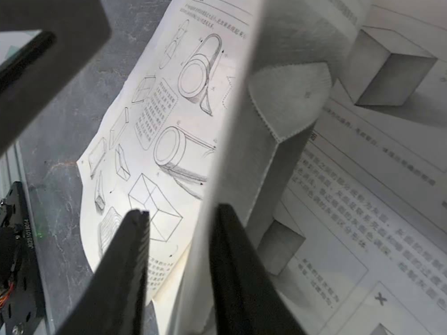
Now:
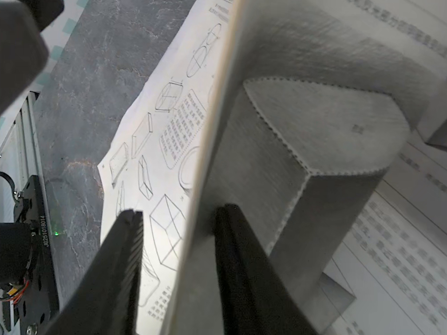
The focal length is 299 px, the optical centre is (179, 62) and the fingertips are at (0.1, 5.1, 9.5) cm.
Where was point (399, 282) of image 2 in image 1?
[337, 219]
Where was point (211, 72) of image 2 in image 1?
[180, 61]
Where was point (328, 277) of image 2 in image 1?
[282, 224]
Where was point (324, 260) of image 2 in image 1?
[273, 205]
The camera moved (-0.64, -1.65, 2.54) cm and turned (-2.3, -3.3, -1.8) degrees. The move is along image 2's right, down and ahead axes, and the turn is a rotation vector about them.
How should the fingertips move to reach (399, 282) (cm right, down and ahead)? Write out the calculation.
In image 1: (337, 219)
Lens distortion: small
Without the rotation = (337, 219) rotated by (2.3, 3.3, 1.8) degrees = (351, 214)
Shift in y = 214 - 282 = -68 px
Pixels from centre = 214 - 62 = 152 px
Depth = (focal length · move down - pixels from centre · move ahead) / shift = (299 · (-1.65) - 152 · 2.54) / (-68) = (-493.35 - 386.08) / (-68) = -879.43 / (-68) = 12.9 cm
Right of the camera ≈ 9.6 cm
Down from the camera ≈ 8.9 cm
Offset = (right, down, depth) - fingertips = (9.6, 8.9, 12.9) - (0.1, 5.1, 9.5) = (9.5, 3.8, 3.4) cm
Is that point where the fingertips would close? no
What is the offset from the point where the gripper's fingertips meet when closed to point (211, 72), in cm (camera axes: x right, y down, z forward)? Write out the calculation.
In image 1: (180, 61)
Lens distortion: small, but non-square pixels can throw off triangulation
Estimated depth ≈ 26.9 cm
Right of the camera ≈ 3.0 cm
Down from the camera ≈ 0.8 cm
Offset = (right, down, depth) - fingertips = (3.0, 0.8, 26.9) - (0.1, 5.1, 9.5) = (2.9, -4.3, 17.4) cm
Is that point where the fingertips would close? no
